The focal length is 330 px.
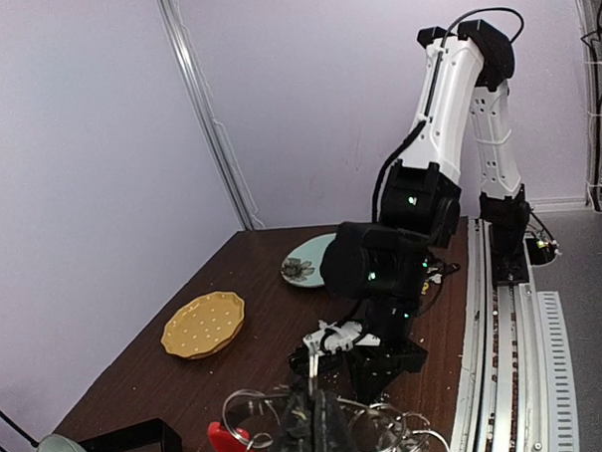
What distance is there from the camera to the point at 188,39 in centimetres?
85.3

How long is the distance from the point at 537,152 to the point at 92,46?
42.79 inches

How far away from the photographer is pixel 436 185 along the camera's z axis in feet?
1.04

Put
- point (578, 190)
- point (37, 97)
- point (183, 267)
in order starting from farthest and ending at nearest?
point (183, 267) > point (578, 190) > point (37, 97)

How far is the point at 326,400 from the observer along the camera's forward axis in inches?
3.19

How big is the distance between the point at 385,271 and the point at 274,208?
0.77 m

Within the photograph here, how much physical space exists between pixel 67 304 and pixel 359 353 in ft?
1.99

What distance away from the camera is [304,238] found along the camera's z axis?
89.7 centimetres

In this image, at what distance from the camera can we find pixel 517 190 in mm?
478

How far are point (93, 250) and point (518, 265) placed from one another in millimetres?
869

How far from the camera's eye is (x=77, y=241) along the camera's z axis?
613mm

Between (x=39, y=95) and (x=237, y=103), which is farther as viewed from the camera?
(x=237, y=103)

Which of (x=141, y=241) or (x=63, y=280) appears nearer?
(x=63, y=280)

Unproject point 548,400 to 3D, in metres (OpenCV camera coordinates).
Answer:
(0.310, 0.219, 0.300)

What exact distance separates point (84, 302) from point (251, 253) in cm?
45.9

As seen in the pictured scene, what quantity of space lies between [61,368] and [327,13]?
38.77 inches

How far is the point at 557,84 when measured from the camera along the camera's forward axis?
534 millimetres

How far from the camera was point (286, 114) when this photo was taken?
866mm

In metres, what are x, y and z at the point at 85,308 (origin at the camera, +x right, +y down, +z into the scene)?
(-0.473, 0.176, 0.614)

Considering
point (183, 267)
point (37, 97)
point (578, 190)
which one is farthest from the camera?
point (183, 267)

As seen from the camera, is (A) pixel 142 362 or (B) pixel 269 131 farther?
(B) pixel 269 131

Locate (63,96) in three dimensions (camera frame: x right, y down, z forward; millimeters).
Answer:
(-527, -288, 577)

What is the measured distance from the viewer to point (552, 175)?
633 mm
